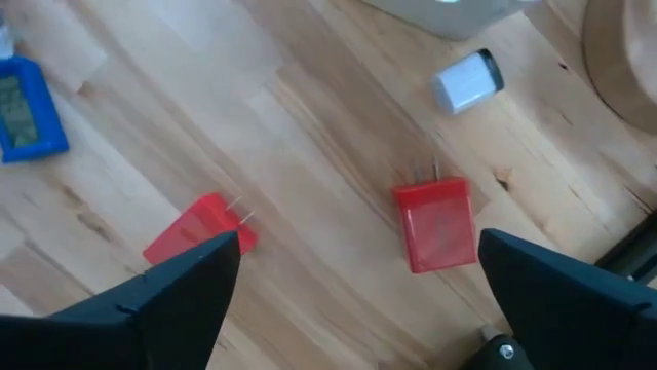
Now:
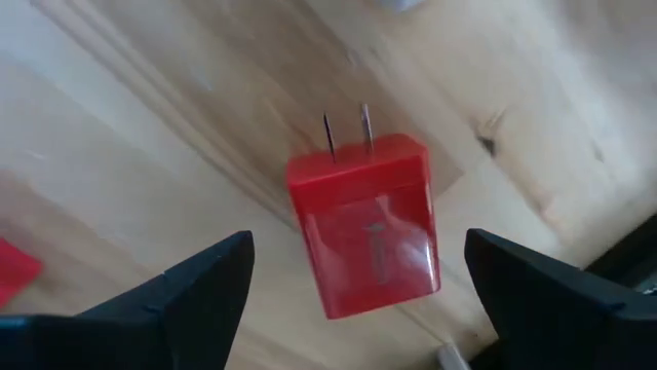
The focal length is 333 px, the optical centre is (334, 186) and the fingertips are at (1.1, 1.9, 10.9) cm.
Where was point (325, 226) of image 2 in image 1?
[414, 215]
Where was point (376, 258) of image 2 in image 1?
[441, 236]
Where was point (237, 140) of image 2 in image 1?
[366, 174]
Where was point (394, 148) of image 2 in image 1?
[450, 179]
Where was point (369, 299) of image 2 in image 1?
[436, 262]
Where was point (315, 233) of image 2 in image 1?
[409, 218]
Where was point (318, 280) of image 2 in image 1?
[408, 246]
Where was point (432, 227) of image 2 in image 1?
[471, 223]
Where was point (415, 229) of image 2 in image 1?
[462, 222]
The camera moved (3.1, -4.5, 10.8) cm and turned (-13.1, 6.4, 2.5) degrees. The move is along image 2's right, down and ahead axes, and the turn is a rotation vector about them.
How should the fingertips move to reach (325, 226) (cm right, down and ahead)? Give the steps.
In image 1: (414, 215)
Lens distortion: small
With the camera's turn undone = (414, 215) rotated by (13.1, -6.4, -2.5) degrees = (375, 136)
Disparity in y = 136 - 226 = -90 px
Pixels from centre = 136 - 186 = -50 px
Depth = (focal length × move down - pixels from centre × move ahead) / disparity = (333 × (-4.5) - (-50) × 10.8) / (-90) = (-1498.5 - (-540)) / (-90) = -958.5 / (-90) = 10.7 cm
Right of the camera = (x - centre x) × depth / focal length = (325 - 334) × 10.7 / 333 = -0.3 cm
Down from the camera = (y - centre y) × depth / focal length = (226 - 186) × 10.7 / 333 = 1.3 cm
Offset = (right, down, depth) - fingertips = (-0.3, 1.3, 10.7) - (1.1, 1.9, 10.9) = (-1.4, -0.6, -0.2) cm
Would closing now pinch that exact spot? yes
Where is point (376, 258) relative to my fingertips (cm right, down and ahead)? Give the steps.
In image 1: (441, 236)
Lens distortion: small
With the camera's turn undone = (441, 236) rotated by (13.1, -6.4, -2.5) degrees = (401, 155)
Disparity in y = 155 - 258 = -103 px
Pixels from centre = 155 - 186 = -31 px
Depth = (focal length × move down - pixels from centre × move ahead) / disparity = (333 × (-4.5) - (-31) × 10.8) / (-103) = (-1498.5 - (-334.8)) / (-103) = -1163.7 / (-103) = 11.3 cm
Right of the camera = (x - centre x) × depth / focal length = (376 - 334) × 11.3 / 333 = 1.4 cm
Down from the camera = (y - centre y) × depth / focal length = (258 - 186) × 11.3 / 333 = 2.4 cm
Offset = (right, down, depth) - fingertips = (1.4, 2.4, 11.3) - (1.1, 1.9, 10.9) = (0.3, 0.5, 0.4) cm
Would closing now pinch that exact spot? yes
